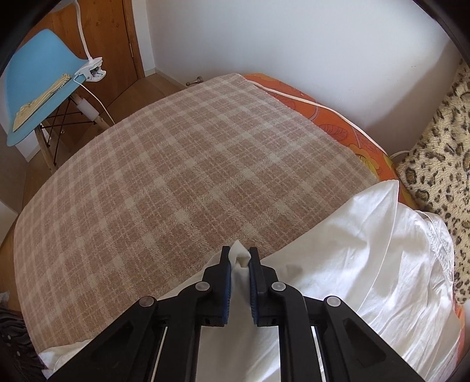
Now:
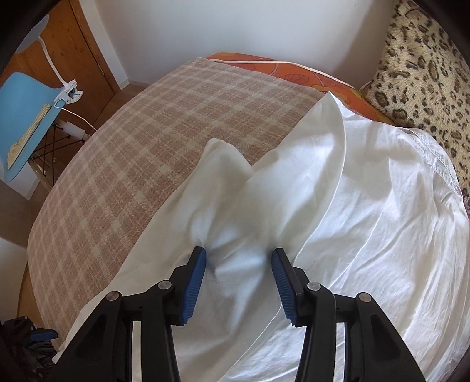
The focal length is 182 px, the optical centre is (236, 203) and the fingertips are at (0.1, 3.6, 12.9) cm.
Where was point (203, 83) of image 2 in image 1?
[238, 110]
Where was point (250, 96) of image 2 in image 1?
[288, 146]
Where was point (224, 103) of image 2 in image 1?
[259, 148]
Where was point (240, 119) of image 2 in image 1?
[274, 175]
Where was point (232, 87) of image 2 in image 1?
[270, 126]
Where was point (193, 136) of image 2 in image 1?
[219, 183]
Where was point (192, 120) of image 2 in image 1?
[221, 159]
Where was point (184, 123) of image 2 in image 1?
[211, 160]
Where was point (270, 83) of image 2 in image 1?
[310, 133]
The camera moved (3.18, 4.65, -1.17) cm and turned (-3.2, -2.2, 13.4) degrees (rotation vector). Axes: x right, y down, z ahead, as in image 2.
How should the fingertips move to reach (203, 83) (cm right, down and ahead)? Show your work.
Match in image 1: (238, 110)
Lens distortion: too large to triangulate
Estimated depth: about 23.5 cm
Right of the camera: about -5.2 cm
Down from the camera: about -18.7 cm
Offset = (right, down, depth) - fingertips = (-5.2, -18.7, 23.5) - (0.1, 3.6, 12.9) = (-5.3, -22.3, 10.6) cm
Between the fingers? no
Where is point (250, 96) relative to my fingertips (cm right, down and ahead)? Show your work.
Match in image 1: (288, 146)
Lens distortion: large, but it has little effect on this depth
Corrected for the turn = (288, 146) rotated by (3.2, 2.2, -13.4) degrees = (280, 122)
Disparity in x = 280 - 250 = 30 px
Pixels from centre = 280 - 236 = 44 px
Depth = (focal length * move right - pixels from centre * move ahead) / disparity = (182 * 3.18 - 44 * (-1.17)) / 30 = (578.76 - (-51.48)) / 30 = 630.24 / 30 = 21.0 cm
Right of the camera: about 1.8 cm
Down from the camera: about -14.0 cm
Offset = (right, down, depth) - fingertips = (1.8, -14.0, 21.0) - (0.1, 3.6, 12.9) = (1.7, -17.6, 8.1) cm
Between the fingers? no
